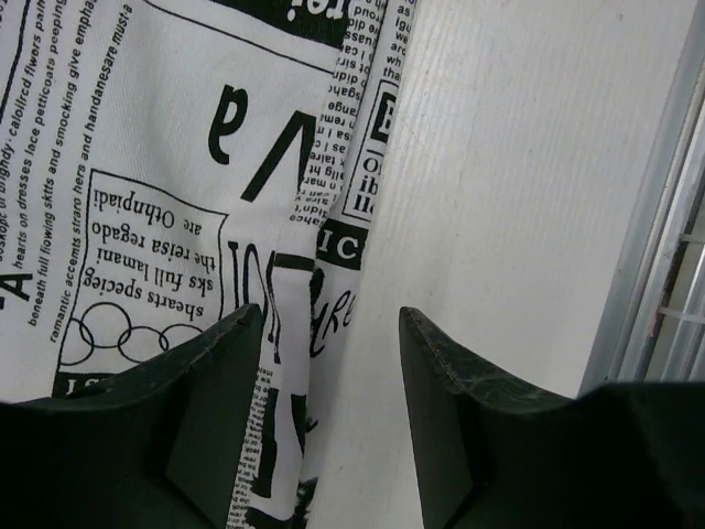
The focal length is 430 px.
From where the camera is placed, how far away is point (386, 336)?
20.7cm

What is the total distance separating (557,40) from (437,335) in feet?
0.537

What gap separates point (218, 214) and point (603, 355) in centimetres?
20.7

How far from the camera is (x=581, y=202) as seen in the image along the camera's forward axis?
210mm

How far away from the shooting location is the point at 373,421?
0.214 metres

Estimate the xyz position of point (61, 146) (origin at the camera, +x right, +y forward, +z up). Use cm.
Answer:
(-10.8, 16.3, 4.7)

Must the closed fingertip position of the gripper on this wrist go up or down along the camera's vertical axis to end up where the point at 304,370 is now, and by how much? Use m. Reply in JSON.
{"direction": "down", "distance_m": 0.027}

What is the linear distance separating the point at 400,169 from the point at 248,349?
10.9 centimetres

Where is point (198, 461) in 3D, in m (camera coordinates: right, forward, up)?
(-0.029, 0.087, -0.039)

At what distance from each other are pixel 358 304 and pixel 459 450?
0.134 metres

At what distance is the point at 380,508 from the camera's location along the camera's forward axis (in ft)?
0.731

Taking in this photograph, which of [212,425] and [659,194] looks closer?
[212,425]

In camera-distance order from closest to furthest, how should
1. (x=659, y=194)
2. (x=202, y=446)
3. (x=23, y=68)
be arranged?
(x=202, y=446)
(x=23, y=68)
(x=659, y=194)

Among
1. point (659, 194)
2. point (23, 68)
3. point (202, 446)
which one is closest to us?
point (202, 446)

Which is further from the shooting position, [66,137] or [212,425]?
[66,137]

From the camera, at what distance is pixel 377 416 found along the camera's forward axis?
0.213 m

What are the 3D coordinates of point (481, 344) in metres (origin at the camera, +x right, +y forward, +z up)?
(0.069, 0.216, -0.038)

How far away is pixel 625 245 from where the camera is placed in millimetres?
218

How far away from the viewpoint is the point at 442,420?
8.2 centimetres

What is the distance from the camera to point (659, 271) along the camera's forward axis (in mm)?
224

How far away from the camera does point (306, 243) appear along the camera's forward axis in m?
0.176

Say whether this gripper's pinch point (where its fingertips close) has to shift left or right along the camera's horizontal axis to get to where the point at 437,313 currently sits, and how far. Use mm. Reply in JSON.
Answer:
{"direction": "right", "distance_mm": 51}

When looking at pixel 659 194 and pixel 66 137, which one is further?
pixel 659 194

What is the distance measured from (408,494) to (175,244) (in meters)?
0.170

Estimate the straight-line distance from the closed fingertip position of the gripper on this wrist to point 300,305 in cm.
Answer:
3.5

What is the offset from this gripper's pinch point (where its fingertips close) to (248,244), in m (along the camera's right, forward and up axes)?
(-0.035, 0.035, 0.027)

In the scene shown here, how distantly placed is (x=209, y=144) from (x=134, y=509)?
0.144 m
